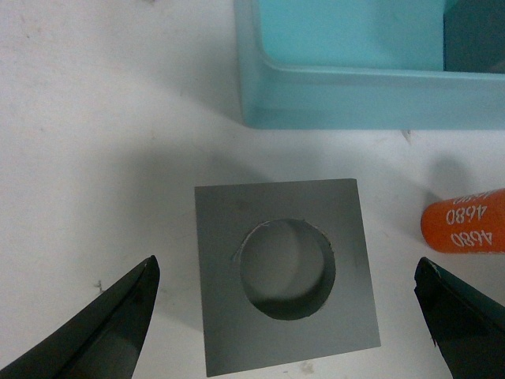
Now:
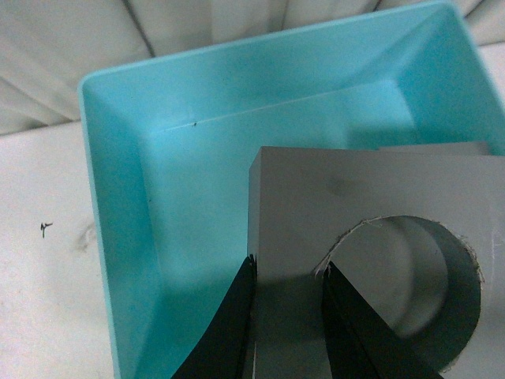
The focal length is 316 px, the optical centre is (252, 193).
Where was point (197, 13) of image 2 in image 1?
out of view
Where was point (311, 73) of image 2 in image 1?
out of view
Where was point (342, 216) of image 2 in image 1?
moved
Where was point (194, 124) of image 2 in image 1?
out of view
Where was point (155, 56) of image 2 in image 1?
out of view
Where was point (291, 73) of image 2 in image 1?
out of view
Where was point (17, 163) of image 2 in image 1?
out of view
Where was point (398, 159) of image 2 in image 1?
moved
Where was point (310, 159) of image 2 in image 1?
moved
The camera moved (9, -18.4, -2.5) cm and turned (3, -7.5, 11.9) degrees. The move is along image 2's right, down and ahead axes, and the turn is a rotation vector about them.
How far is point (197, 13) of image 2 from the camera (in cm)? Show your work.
In image 1: out of view, so can't triangulate
Depth by eye ≈ 22.8 cm
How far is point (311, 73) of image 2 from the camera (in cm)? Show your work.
In image 1: out of view, so can't triangulate
Depth by eye ≈ 30.1 cm
